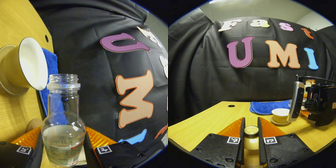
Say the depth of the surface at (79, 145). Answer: about 82 mm
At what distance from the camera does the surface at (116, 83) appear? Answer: about 454 mm
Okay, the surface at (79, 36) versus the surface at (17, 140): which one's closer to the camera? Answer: the surface at (17, 140)
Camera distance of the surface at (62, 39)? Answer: about 501 mm
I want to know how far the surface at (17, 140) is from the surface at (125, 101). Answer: about 492 mm
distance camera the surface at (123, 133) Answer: about 408 mm
